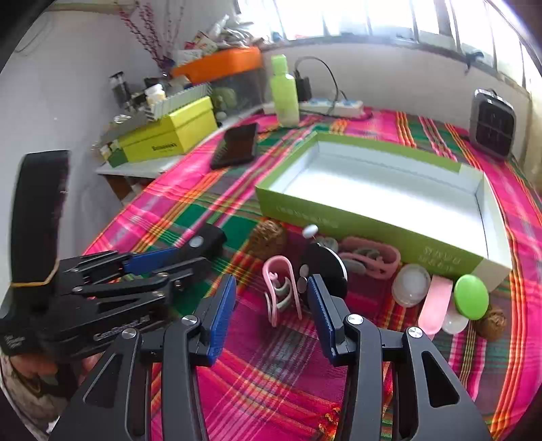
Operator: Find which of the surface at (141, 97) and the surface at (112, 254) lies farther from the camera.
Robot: surface at (141, 97)
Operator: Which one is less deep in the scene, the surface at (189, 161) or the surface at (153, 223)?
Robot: surface at (153, 223)
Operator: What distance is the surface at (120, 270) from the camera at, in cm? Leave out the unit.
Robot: 14.6
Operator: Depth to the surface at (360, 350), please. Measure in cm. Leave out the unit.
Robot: 5.7
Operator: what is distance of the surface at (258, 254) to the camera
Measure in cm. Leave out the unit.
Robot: 16.7
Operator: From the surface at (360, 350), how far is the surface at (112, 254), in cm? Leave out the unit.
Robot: 19.9
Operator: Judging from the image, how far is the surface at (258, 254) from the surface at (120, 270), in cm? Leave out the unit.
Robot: 12.4
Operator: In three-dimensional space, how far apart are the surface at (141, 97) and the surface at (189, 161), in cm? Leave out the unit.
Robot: 67.8
